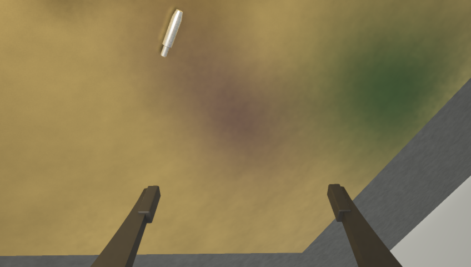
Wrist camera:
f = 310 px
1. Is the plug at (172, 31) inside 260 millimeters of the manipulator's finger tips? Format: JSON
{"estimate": true}
